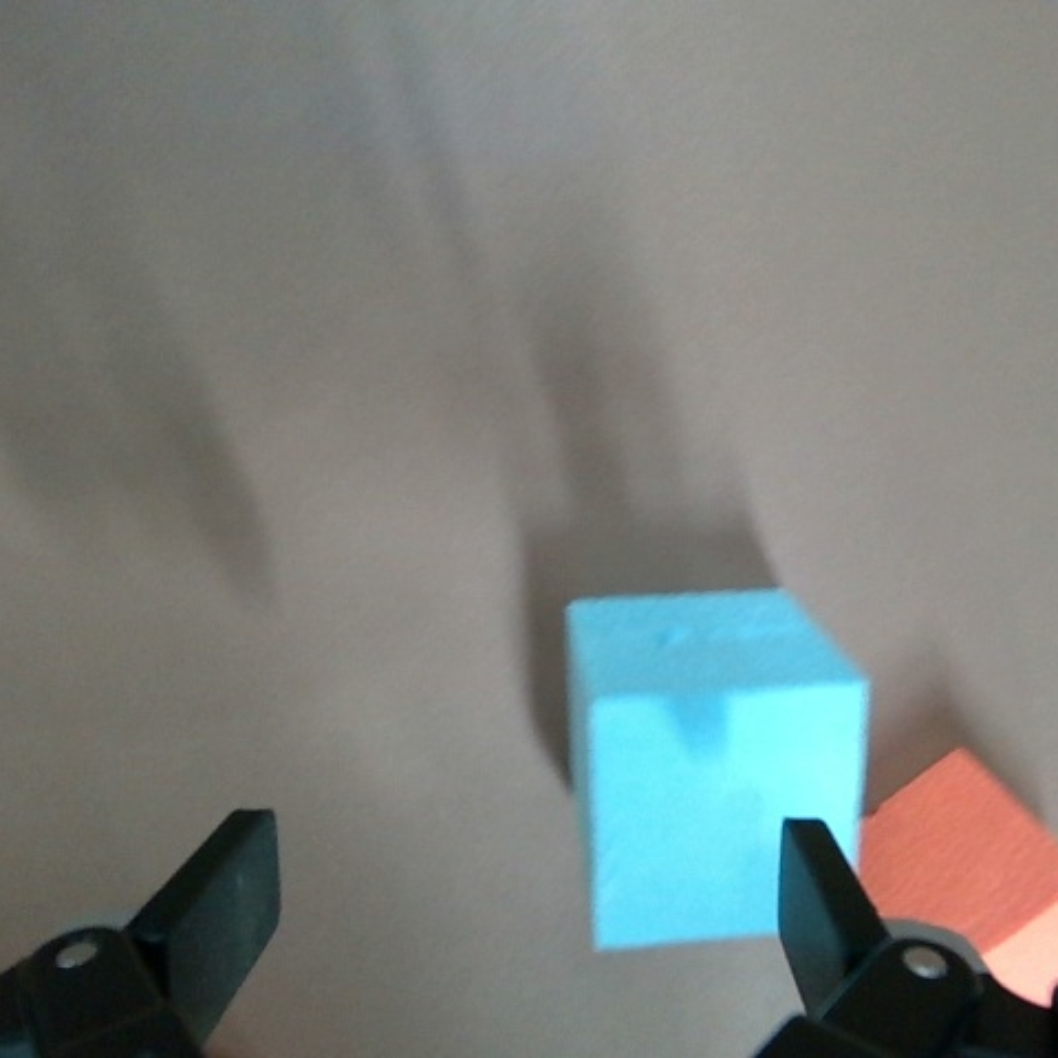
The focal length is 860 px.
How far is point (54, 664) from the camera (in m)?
0.22
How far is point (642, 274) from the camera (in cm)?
20.7
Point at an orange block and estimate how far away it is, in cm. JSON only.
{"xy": [957, 858], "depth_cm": 22.3}
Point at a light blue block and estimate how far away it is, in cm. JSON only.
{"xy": [717, 710], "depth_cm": 17.5}
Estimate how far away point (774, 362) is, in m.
0.22
